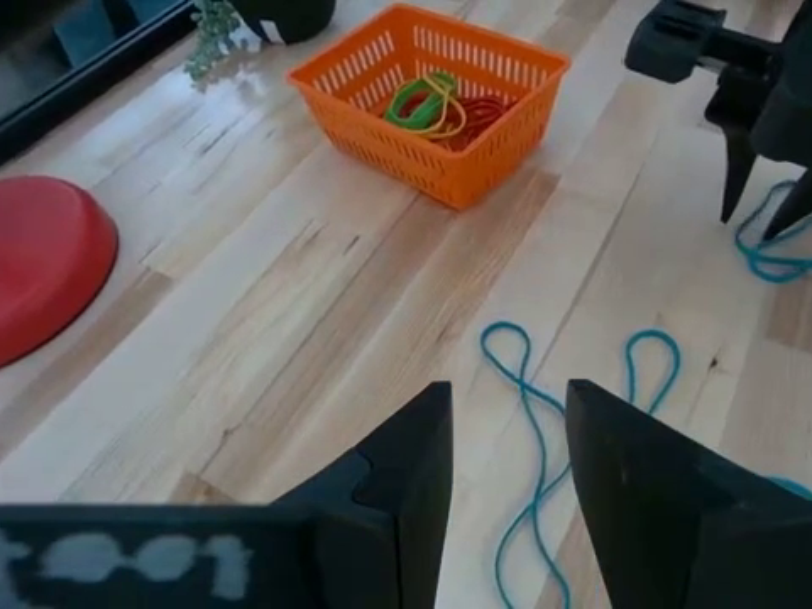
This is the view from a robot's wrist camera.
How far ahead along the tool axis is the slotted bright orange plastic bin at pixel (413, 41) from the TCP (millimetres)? 350 mm in the pointing direction.
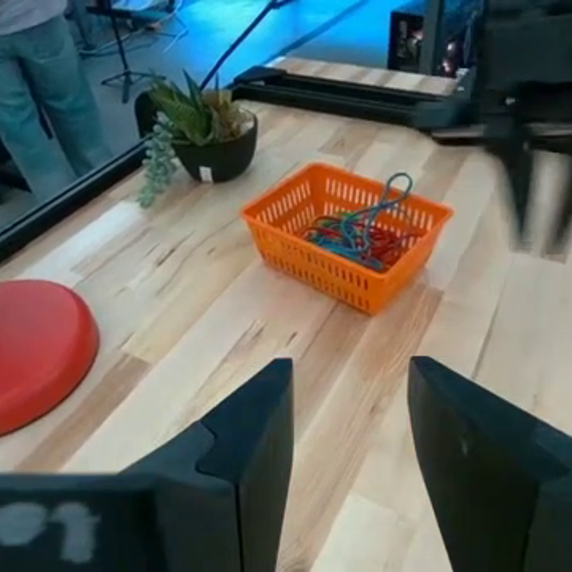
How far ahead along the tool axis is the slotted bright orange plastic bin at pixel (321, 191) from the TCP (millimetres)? 421 mm in the pointing direction.
